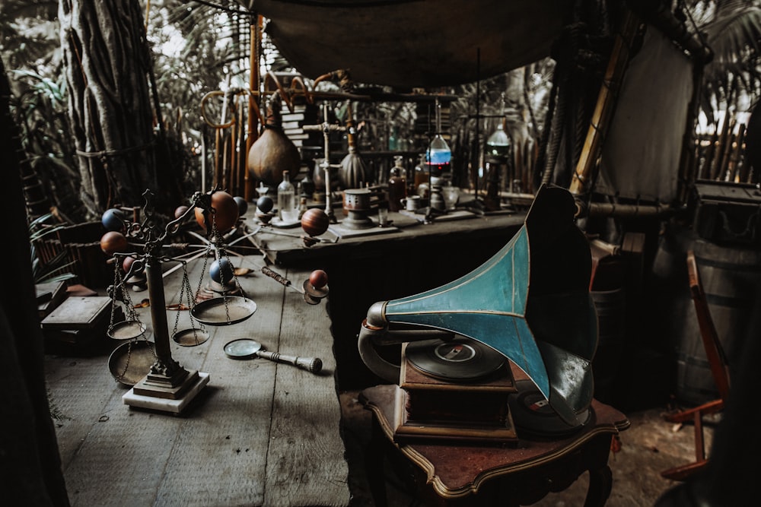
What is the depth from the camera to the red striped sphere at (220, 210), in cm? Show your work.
Opposite edges: (200, 227), (234, 199)
Physical span parallel to the image plane: about 14.8 cm
Apparent span = sqrt((234 - 200)^2 + (227 - 199)^2) = 44 px
Focal length: about 440 px
Distance = focal length * physical span / apparent span = 440 * 14.8 / 44 = 148.0 cm
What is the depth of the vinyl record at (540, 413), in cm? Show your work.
Opposite edges: (510, 396), (585, 425)
Physical span parallel to the image plane: about 30.0 cm
Apparent span = sqrt((585 - 510)^2 + (425 - 396)^2) = 80 px
Distance = focal length * physical span / apparent span = 440 * 30.0 / 80 = 165.0 cm
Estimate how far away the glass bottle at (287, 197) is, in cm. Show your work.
Opposite edges: (283, 170), (289, 225)
Physical span parallel to the image plane: about 41.4 cm
Apparent span = sqrt((289 - 283)^2 + (225 - 170)^2) = 55 px
Distance = focal length * physical span / apparent span = 440 * 41.4 / 55 = 331.2 cm
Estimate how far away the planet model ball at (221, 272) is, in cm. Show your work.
Opposite edges: (221, 257), (221, 284)
Physical span parallel to the image plane: about 10.2 cm
Apparent span = 284 - 257 = 27 px
Distance = focal length * physical span / apparent span = 440 * 10.2 / 27 = 166.2 cm
